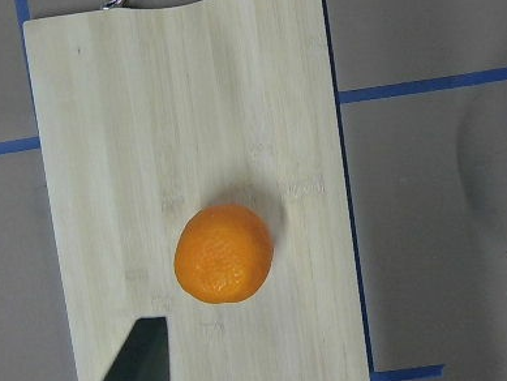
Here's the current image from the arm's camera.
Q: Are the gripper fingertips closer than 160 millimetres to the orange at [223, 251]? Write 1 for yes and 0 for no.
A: 0
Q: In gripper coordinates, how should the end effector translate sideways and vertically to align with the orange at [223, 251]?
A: left 68 millimetres; down 67 millimetres
